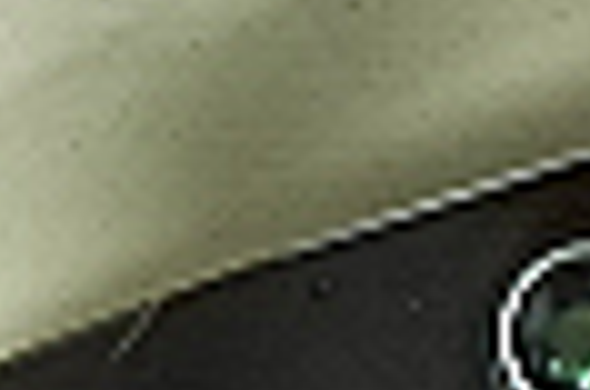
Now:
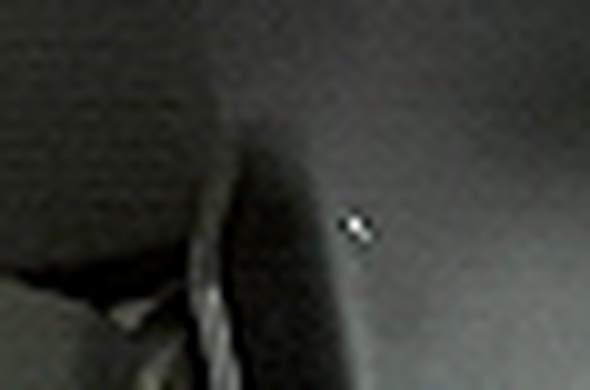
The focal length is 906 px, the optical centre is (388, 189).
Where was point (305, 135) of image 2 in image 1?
out of view
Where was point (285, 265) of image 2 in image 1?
out of view
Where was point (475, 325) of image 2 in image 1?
out of view
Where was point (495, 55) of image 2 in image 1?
out of view
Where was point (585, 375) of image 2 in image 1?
out of view
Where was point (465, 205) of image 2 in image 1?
out of view
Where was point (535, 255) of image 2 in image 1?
out of view
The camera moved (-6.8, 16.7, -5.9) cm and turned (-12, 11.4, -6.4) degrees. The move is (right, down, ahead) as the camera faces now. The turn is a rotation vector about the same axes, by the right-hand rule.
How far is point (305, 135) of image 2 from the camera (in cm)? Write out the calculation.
Same point in image 1: out of view, so can't triangulate
Estimated depth ~ 33.5 cm
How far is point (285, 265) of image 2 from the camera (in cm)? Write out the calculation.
Same point in image 1: out of view, so can't triangulate
Estimated depth ~ 32.3 cm
